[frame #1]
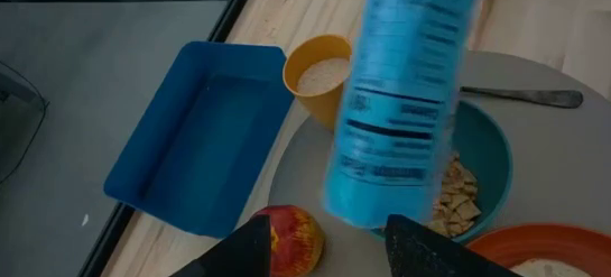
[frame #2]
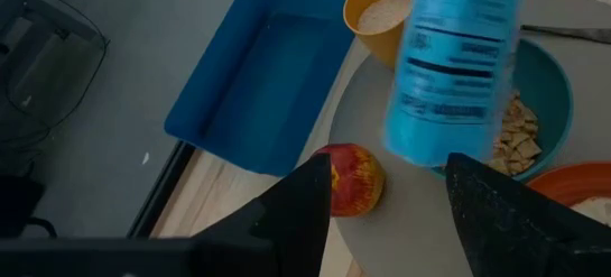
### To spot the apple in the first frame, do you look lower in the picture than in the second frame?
Yes

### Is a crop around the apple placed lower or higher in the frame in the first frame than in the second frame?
Lower

